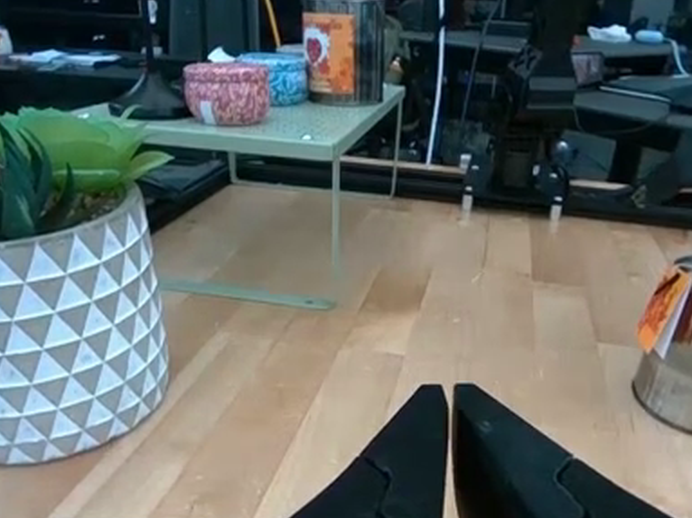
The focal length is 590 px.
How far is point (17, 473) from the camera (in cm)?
29.4
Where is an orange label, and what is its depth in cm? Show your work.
Location: (331, 27)
Edge pixels: (306, 53), (355, 53)
Size in the image = 355 − 306 = 49 px
Physical size ≈ 4.5 cm
Depth = focal length × physical size ÷ size in the image = 590 × 4.5 ÷ 49 = 54.2 cm
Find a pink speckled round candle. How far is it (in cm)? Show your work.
Location: (226, 85)
Edge pixels: (185, 94), (268, 94)
Size in the image = 268 − 185 = 83 px
Physical size ≈ 6.1 cm
Depth = focal length × physical size ÷ size in the image = 590 × 6.1 ÷ 83 = 43.4 cm
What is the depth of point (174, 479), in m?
0.296
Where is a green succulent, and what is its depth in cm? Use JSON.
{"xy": [93, 145], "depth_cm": 27.4}
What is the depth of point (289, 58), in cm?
52.0
